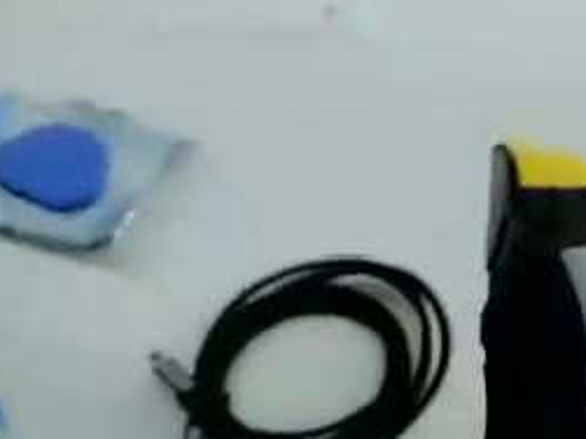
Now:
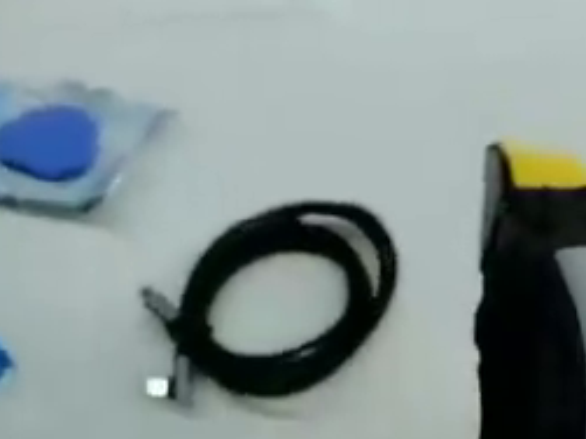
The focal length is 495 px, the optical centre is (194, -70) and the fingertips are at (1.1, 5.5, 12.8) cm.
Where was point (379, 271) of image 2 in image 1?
[423, 345]
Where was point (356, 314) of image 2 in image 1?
[393, 393]
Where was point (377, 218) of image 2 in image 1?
[424, 284]
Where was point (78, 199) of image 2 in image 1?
[84, 236]
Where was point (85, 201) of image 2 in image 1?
[92, 240]
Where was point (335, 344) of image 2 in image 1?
[367, 428]
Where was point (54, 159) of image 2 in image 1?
[60, 188]
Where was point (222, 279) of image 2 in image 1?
[242, 343]
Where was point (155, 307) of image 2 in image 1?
[165, 373]
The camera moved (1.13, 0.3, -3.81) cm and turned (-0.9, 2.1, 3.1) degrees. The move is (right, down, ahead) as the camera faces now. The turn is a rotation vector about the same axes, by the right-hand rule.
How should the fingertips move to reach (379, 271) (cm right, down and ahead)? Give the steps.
Match in image 1: (423, 345)
Lens distortion: too large to triangulate
Depth by eye ~ 18.0 cm
Right of the camera ~ 8.7 cm
Down from the camera ~ 16.1 cm
Offset = (right, down, depth) - fingertips = (8.7, 16.1, 18.0) - (1.1, 5.5, 12.8) = (7.6, 10.6, 5.2) cm
Is that point where the fingertips would close? no
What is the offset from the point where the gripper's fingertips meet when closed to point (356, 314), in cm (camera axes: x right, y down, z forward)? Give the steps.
Match in image 1: (393, 393)
Lens distortion: too large to triangulate
Depth by eye ~ 16.2 cm
Right of the camera ~ 7.2 cm
Down from the camera ~ 17.1 cm
Offset = (right, down, depth) - fingertips = (7.2, 17.1, 16.2) - (1.1, 5.5, 12.8) = (6.1, 11.6, 3.4) cm
Is that point where the fingertips would close? no
